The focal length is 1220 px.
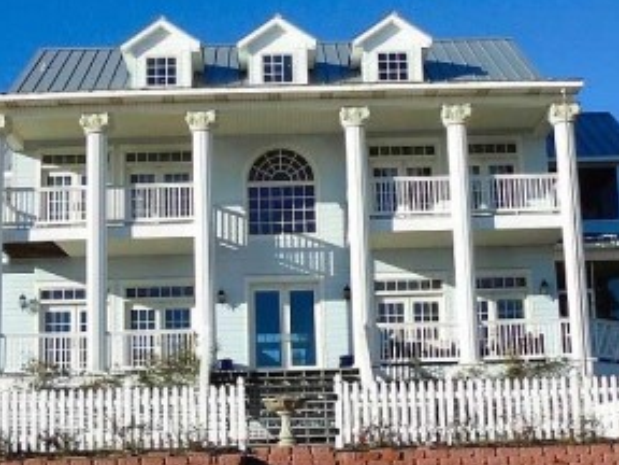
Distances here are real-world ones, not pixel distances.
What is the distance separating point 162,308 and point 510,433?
36.5ft

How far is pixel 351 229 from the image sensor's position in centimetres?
2524

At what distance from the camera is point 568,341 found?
86.2 ft

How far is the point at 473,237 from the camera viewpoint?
26951 millimetres

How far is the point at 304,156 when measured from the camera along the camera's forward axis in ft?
91.2

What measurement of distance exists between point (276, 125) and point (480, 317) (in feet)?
20.4

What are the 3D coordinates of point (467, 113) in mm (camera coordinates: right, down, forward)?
(3301, -2495, 25564)

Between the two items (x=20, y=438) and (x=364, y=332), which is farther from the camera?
(x=364, y=332)

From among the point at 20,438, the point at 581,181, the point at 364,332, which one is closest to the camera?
the point at 20,438

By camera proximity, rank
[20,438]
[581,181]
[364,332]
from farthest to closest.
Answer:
[581,181] → [364,332] → [20,438]

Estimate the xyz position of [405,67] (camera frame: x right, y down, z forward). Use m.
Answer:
(2.13, -3.65, 27.12)

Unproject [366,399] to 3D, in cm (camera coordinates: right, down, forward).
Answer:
(85, 249, 1846)

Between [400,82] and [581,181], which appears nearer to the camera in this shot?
[400,82]

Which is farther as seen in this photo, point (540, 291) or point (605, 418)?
point (540, 291)

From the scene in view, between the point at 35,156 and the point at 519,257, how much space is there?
37.2 ft

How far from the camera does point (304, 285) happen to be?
2722cm

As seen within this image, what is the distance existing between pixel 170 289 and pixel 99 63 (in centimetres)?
577

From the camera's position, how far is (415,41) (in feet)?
88.5

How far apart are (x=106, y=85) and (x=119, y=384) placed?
26.7ft

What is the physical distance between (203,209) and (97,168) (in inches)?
93.2

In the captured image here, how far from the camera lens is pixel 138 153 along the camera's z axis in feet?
91.9

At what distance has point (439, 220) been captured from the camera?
26.0 meters

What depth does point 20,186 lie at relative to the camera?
91.0 ft
